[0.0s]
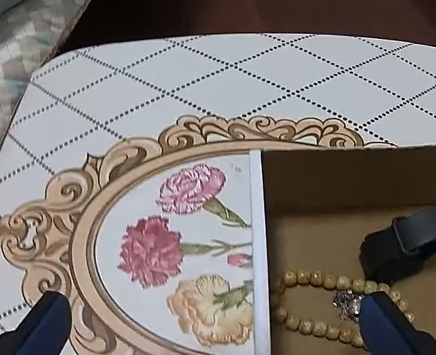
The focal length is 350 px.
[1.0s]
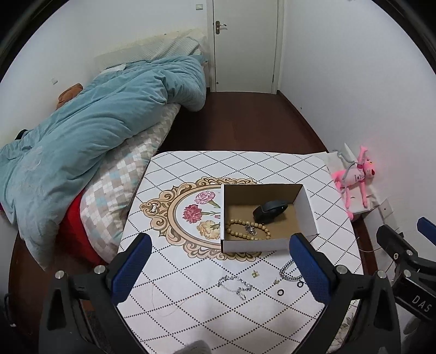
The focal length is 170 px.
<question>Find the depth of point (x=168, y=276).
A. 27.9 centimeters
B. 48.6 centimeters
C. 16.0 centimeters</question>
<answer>A.</answer>
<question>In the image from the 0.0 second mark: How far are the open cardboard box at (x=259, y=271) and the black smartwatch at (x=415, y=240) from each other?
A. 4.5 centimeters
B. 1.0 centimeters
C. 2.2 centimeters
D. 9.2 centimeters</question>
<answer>D.</answer>
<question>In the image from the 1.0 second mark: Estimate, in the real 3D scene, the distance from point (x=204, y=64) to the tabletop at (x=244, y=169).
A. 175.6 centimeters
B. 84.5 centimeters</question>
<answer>A.</answer>
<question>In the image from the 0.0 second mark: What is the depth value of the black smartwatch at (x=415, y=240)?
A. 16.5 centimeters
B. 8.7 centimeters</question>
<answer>A.</answer>
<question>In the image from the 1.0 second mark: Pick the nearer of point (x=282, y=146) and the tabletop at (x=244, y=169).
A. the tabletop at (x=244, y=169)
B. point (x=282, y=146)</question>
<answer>A.</answer>
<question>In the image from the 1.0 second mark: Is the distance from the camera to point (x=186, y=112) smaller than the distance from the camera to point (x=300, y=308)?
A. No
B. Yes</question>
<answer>A.</answer>
